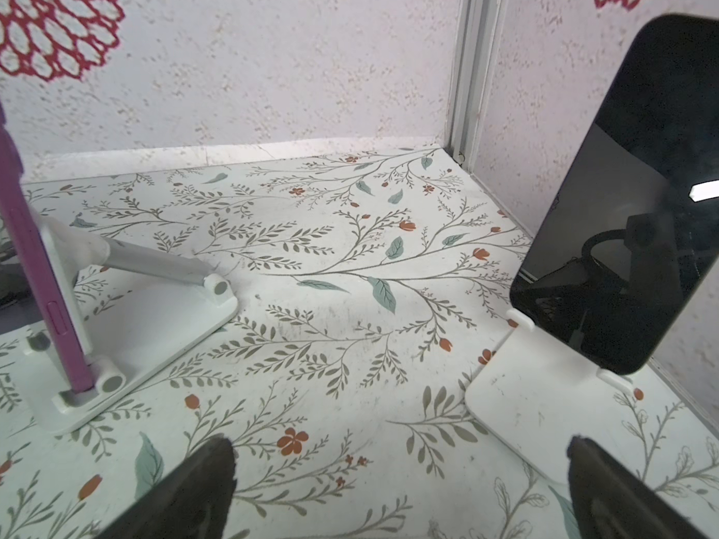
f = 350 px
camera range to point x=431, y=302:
259 mm
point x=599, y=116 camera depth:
151 mm
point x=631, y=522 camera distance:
64 mm
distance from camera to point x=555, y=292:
175 mm
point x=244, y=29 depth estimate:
391 mm
